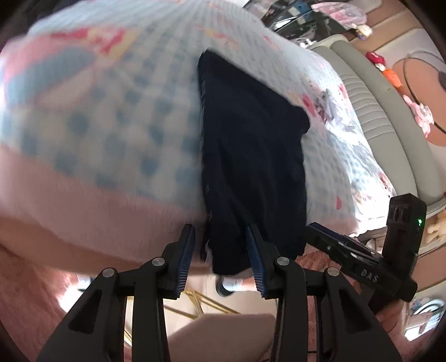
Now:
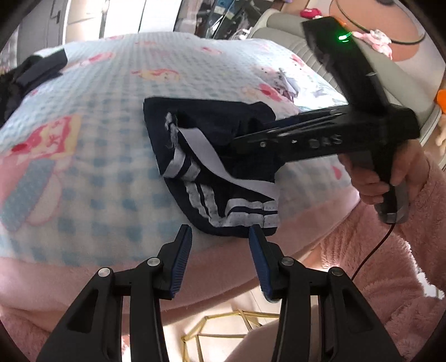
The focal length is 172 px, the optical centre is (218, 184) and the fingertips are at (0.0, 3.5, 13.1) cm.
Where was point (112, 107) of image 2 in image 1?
[170, 41]
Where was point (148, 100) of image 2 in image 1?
[208, 52]
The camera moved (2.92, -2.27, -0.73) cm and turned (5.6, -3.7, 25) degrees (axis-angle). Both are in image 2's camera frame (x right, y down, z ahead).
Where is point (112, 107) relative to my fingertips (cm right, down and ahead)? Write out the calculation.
In image 1: (170, 41)
Lens distortion: too large to triangulate
Depth by eye ≈ 20.9 cm
Right of the camera ≈ -16.5 cm
Down from the camera ≈ -12.0 cm
From the fingertips = (right, down, depth) − fingertips = (-16.5, -12.0, 20.9) − (0.0, 3.5, 13.1) = (-16.5, -15.5, 7.8) cm
Between the fingers? no
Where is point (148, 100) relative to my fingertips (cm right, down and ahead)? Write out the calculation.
In image 1: (208, 52)
Lens distortion: too large to triangulate
Depth by eye ≈ 21.1 cm
Right of the camera ≈ -10.1 cm
Down from the camera ≈ -12.1 cm
From the fingertips = (right, down, depth) − fingertips = (-10.1, -12.1, 21.1) − (0.0, 3.5, 13.1) = (-10.1, -15.6, 8.0) cm
Between the fingers? no
